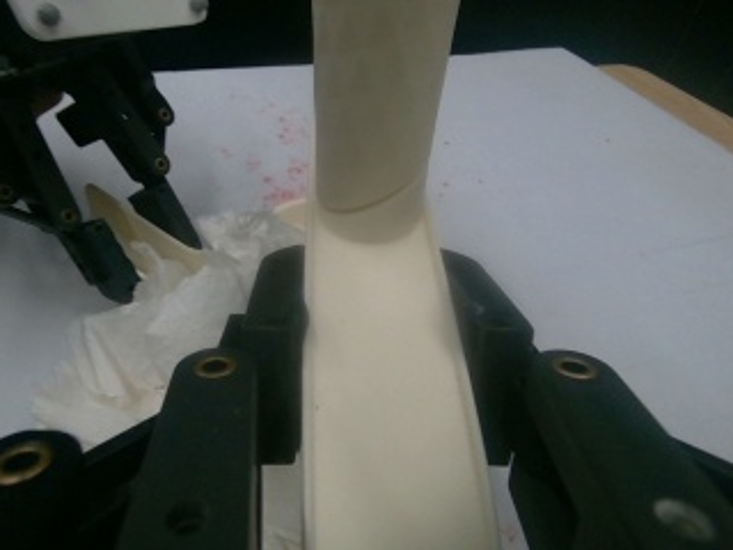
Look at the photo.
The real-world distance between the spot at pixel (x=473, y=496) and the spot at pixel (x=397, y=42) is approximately 3 inches.
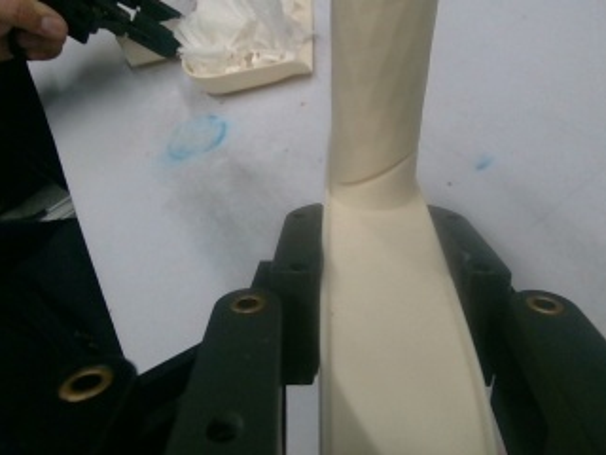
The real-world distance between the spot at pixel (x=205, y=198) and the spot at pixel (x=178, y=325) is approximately 3 inches.
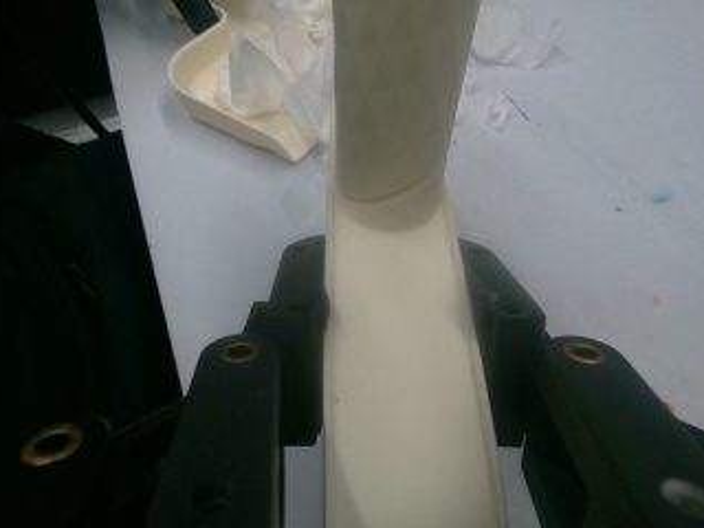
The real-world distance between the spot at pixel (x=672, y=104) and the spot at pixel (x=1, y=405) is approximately 14 inches.
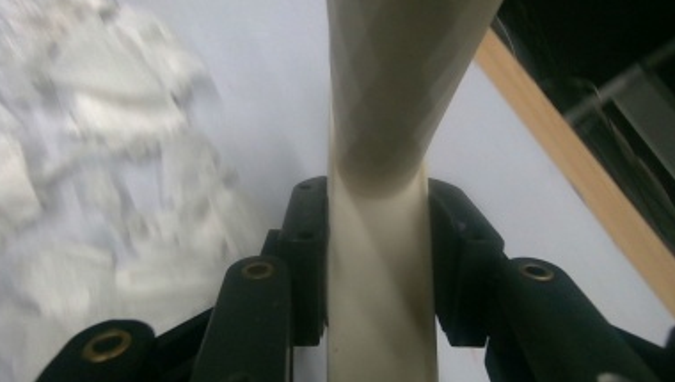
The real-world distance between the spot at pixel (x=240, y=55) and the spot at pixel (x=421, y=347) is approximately 9 inches.
